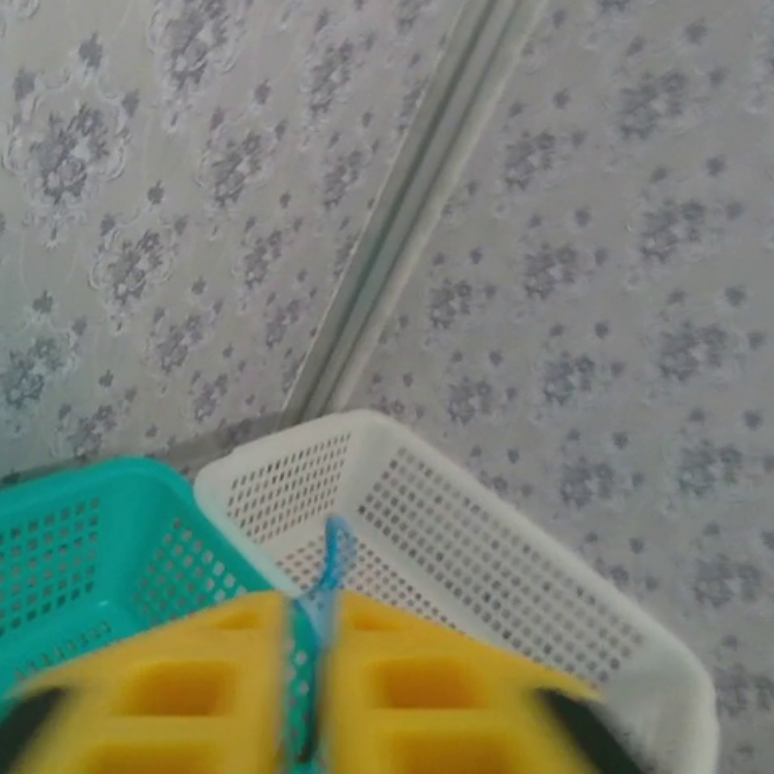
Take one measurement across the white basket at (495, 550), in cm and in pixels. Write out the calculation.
Actual size ≈ 38.7 cm
Opposite edges: (236, 449), (714, 686)
Apparent size = √((714 - 236)² + (686 - 449)²) = 534 px
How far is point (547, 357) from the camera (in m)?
0.512
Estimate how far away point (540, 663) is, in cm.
53.1
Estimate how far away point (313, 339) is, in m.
0.599
